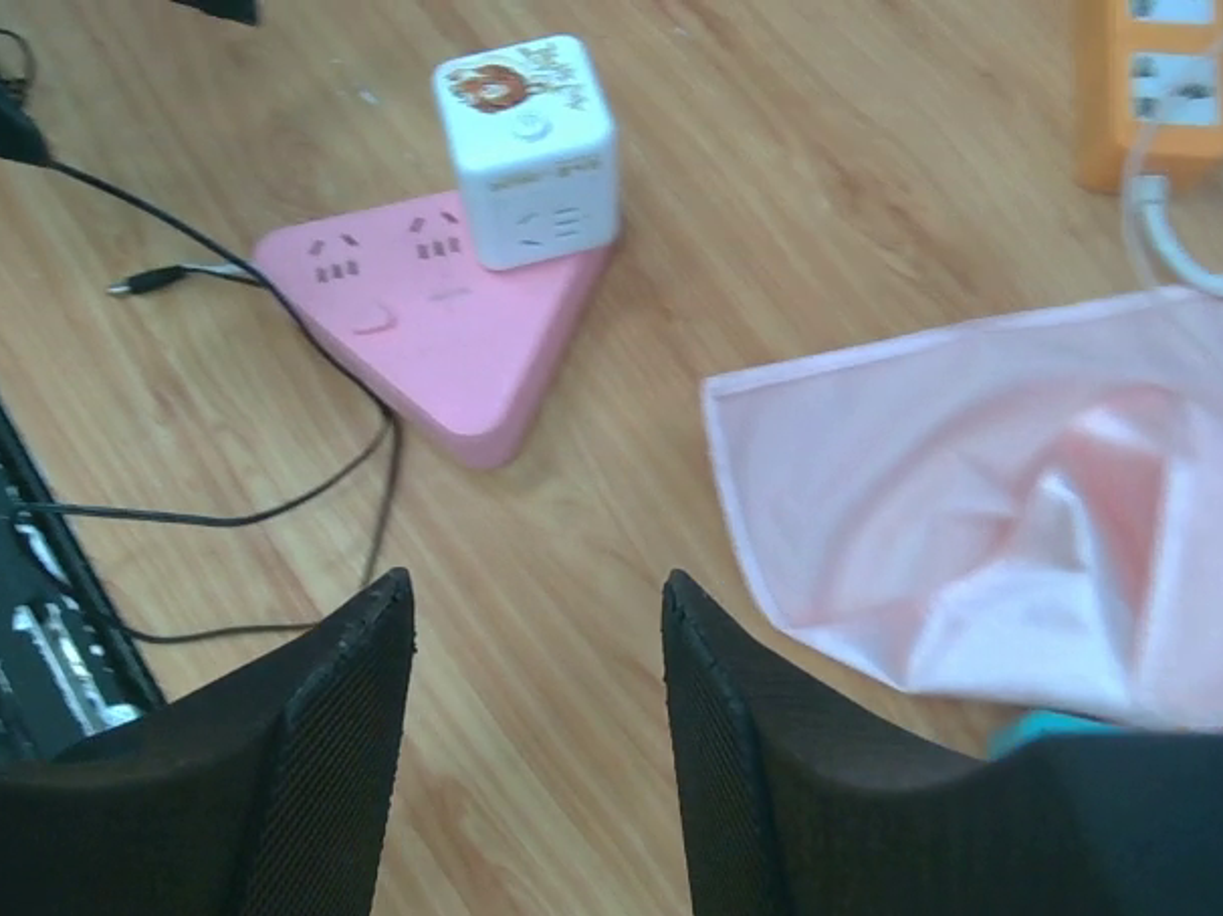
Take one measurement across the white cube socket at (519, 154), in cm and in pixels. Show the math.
True span ≈ 5.6 cm
Endpoints: (454, 171), (614, 131)
Span in pixels = √((614 − 454)² + (171 − 131)²) = 165 px
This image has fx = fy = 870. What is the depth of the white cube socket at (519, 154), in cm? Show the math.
Distance = focal length × true span / span in pixels = 870 × 5.6 / 165 = 29.5 cm
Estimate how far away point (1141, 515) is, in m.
0.31
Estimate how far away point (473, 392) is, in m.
0.32
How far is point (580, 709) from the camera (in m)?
0.34
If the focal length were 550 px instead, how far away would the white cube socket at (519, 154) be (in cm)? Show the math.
Distance = focal length × true span / span in pixels = 550 × 5.6 / 165 = 18.7 cm
